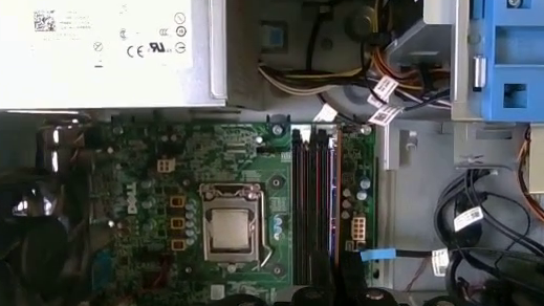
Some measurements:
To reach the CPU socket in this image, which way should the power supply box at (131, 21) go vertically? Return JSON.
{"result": "down"}
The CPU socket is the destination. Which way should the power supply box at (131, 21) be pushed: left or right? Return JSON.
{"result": "right"}
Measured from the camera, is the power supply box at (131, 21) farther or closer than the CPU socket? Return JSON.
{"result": "closer"}
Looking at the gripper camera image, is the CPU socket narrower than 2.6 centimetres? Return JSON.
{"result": false}
